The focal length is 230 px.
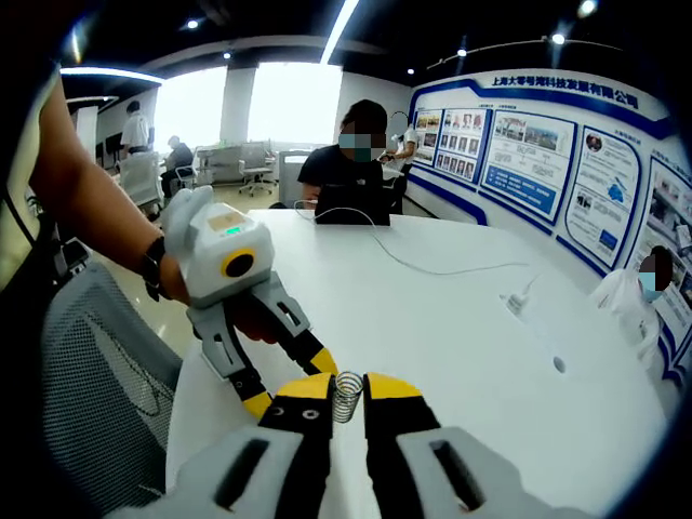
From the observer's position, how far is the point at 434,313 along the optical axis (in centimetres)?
36.8

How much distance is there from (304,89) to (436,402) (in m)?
4.807

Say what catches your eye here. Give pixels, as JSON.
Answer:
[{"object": "spring", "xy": [346, 399]}]

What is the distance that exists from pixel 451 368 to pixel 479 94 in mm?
3435

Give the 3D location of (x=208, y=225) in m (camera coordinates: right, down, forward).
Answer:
(-0.095, -0.028, 0.130)

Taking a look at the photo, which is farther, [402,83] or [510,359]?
[402,83]

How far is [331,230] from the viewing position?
1.989 feet

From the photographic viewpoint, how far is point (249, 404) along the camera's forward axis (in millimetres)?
133

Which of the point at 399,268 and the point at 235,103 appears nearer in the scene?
the point at 399,268

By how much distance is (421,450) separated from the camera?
45 millimetres

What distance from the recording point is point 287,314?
7.77 inches

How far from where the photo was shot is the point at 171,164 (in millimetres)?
2552

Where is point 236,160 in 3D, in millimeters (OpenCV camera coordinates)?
(-2172, -2041, 3625)

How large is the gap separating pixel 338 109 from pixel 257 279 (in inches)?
186.01

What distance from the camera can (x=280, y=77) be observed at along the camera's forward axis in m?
3.049

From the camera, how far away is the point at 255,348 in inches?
10.26

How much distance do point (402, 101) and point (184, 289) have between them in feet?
17.147

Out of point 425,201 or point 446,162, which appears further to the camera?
point 425,201
